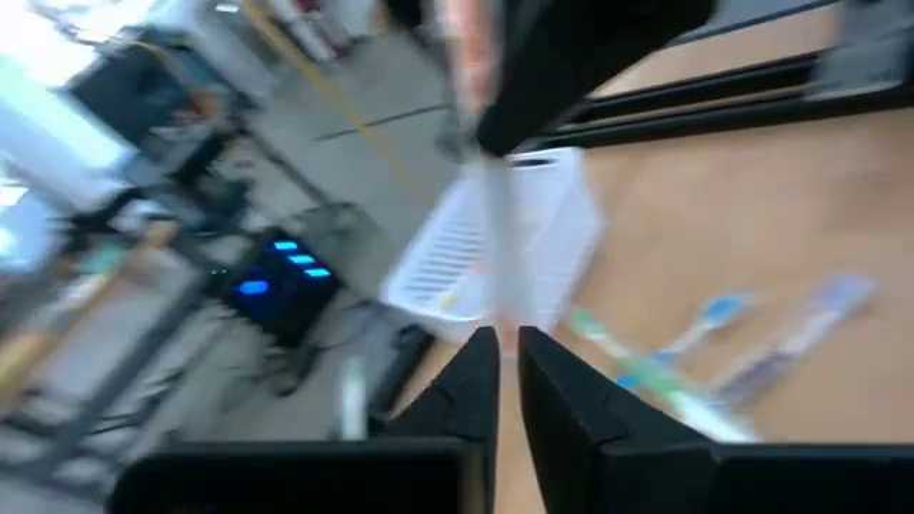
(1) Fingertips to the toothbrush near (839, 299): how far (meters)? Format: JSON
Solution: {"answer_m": 0.289}
